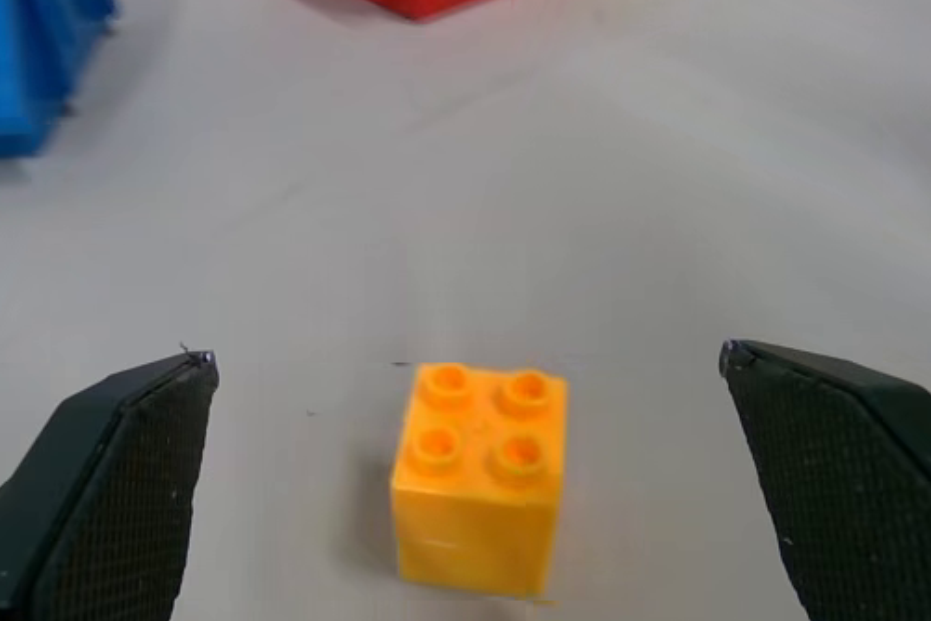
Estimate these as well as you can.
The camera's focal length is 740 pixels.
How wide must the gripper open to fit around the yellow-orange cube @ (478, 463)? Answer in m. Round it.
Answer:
0.03 m.
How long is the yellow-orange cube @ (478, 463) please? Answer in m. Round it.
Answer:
0.05 m.
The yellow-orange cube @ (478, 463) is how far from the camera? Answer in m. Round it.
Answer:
0.14 m.
